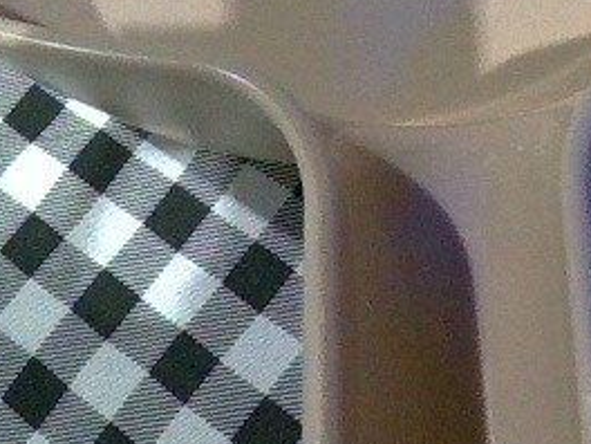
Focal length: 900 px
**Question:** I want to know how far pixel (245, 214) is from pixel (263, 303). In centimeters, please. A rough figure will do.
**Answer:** 2 centimeters.

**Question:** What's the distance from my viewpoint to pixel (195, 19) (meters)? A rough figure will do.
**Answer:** 0.17 meters.

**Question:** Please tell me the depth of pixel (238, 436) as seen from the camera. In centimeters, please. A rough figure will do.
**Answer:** 15 centimeters.

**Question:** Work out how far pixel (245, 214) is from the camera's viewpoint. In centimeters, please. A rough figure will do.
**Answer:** 17 centimeters.

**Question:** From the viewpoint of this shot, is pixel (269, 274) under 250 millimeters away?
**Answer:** Yes.

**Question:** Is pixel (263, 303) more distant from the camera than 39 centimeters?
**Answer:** No.

